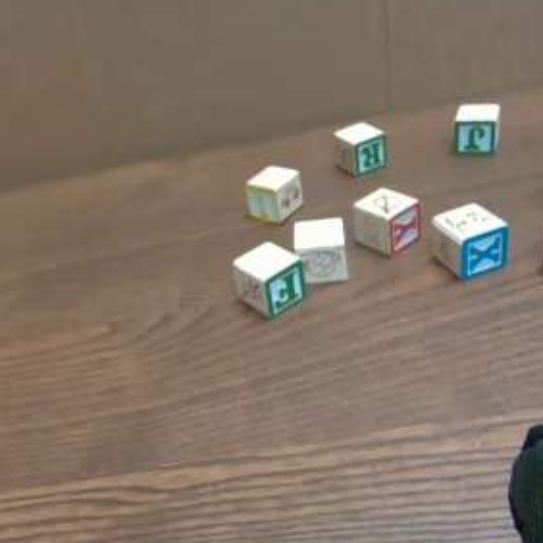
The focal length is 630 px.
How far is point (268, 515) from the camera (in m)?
0.269
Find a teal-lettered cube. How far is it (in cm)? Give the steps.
Location: (476, 124)
Opposite edges: (477, 104), (477, 153)
Size in the image = 153 - 104 = 49 px
Actual size: about 3.8 cm
Depth = focal length * actual size / size in the image = 630 * 3.8 / 49 = 48.9 cm
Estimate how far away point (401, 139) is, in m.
0.550
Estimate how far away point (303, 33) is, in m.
0.575
